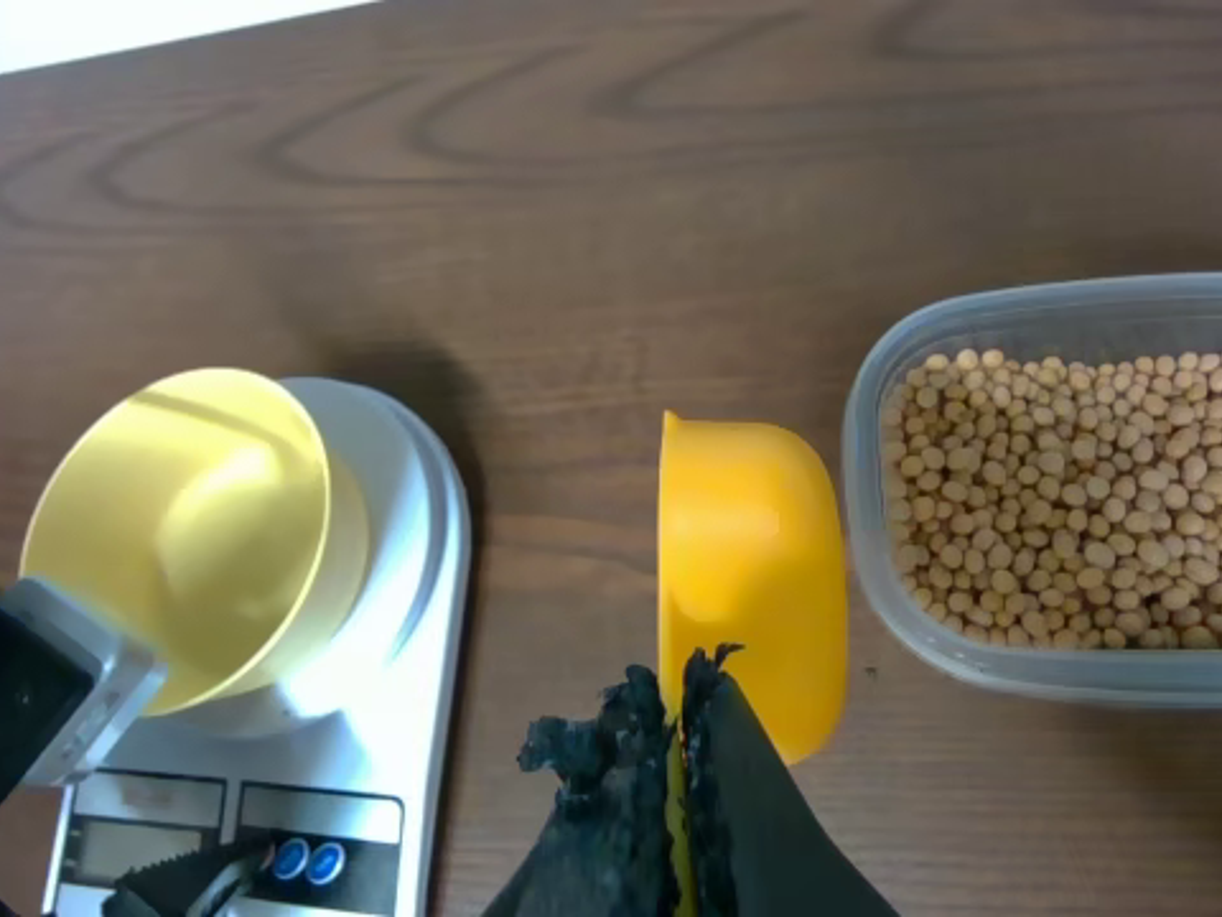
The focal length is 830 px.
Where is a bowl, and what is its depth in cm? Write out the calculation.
Location: (1118, 319)
Opposite edges: (1157, 276), (1157, 704)
Span in the image = 704 - 276 = 428 px
Real span ≈ 12.3 cm
Distance = focal length * real span / span in the image = 830 * 12.3 / 428 = 23.9 cm
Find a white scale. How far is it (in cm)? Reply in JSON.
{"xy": [296, 762], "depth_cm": 29.9}
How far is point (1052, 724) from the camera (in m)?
0.271
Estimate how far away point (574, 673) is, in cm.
31.1
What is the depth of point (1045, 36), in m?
0.372
